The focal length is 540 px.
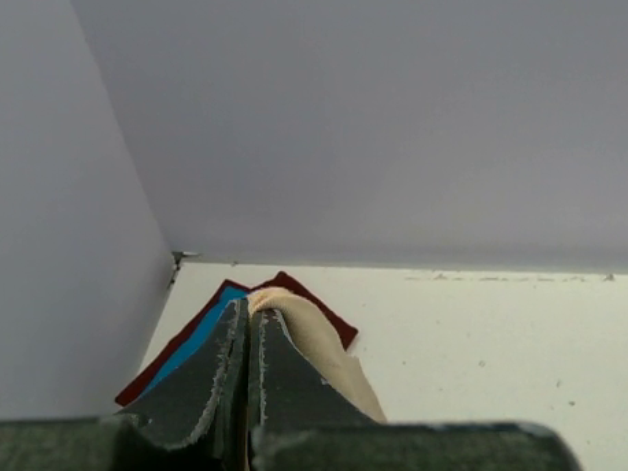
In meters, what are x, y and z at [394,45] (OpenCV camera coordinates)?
(0.093, -0.221, 0.617)

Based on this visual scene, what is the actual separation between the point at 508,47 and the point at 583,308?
376 millimetres

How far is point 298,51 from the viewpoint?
0.639 metres

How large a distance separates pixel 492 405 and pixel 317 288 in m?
0.296

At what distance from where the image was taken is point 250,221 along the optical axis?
84.9 centimetres

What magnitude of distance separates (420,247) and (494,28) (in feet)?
1.150

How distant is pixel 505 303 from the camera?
77.1 centimetres

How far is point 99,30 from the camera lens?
654mm

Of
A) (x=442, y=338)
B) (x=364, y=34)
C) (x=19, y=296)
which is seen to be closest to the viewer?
(x=19, y=296)

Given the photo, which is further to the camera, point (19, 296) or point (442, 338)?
point (442, 338)

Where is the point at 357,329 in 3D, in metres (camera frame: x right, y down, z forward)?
(0.060, 0.132, 0.766)

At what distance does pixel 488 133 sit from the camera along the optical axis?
26.85 inches

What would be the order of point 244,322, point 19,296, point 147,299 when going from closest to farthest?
point 244,322
point 19,296
point 147,299

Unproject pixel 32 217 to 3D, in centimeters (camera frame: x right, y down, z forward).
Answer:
(-31.4, -2.0, 57.7)

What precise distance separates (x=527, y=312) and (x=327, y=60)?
438 millimetres

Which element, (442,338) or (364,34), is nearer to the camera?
(364,34)

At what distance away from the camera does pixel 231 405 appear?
3.12 inches

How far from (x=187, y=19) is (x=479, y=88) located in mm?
361

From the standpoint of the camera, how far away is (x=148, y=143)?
769mm

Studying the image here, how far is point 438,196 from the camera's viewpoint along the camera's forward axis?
763mm

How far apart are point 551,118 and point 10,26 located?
2.044ft

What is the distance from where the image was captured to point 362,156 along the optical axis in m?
0.735

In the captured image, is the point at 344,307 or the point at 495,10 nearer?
the point at 495,10
